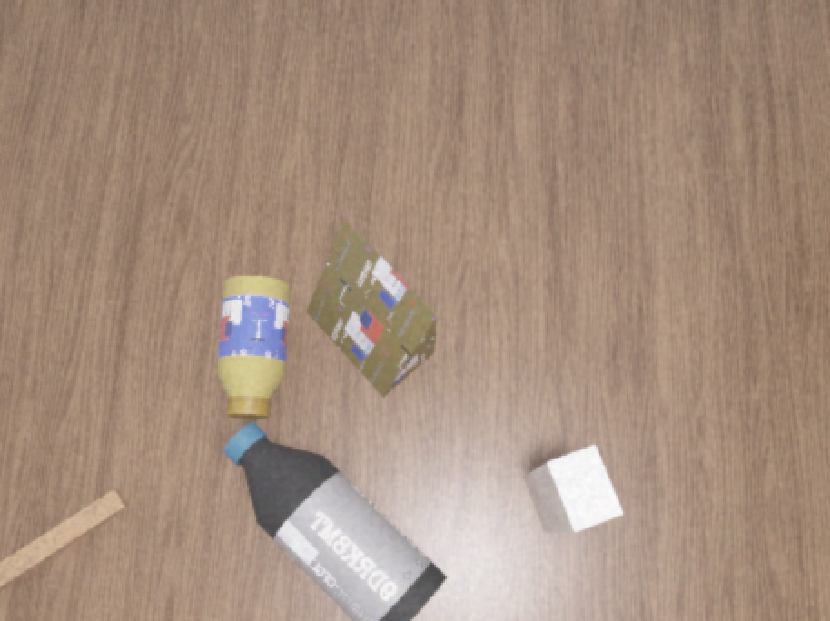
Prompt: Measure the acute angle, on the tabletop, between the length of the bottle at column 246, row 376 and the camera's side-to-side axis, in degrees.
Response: 89 deg.

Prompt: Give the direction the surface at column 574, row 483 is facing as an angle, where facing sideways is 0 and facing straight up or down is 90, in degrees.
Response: 90 deg.

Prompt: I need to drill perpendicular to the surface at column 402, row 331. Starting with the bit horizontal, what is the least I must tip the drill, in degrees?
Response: 27 deg.

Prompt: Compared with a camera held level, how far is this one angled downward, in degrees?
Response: 74 deg.

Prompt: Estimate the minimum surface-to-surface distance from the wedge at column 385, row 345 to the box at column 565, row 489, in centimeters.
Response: 11.4 centimeters.

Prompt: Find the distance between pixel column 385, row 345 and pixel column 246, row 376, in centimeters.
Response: 10.1 centimeters.

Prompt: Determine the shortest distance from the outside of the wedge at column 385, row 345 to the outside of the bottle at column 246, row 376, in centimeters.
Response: 1.6 centimeters.

